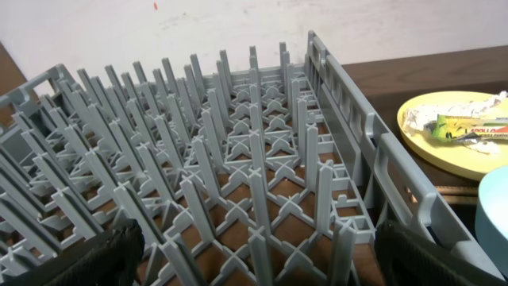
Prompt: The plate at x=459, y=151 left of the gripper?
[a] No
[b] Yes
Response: [a]

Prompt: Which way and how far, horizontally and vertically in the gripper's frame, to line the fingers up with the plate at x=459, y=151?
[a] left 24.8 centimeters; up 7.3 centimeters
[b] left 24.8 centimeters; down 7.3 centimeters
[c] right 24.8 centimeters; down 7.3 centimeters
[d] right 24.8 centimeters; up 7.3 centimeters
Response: [c]

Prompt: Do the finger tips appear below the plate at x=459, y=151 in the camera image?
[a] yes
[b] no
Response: [a]

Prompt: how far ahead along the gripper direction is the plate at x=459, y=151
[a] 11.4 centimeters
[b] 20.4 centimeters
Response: [b]

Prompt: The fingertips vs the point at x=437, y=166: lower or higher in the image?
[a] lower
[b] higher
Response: [a]

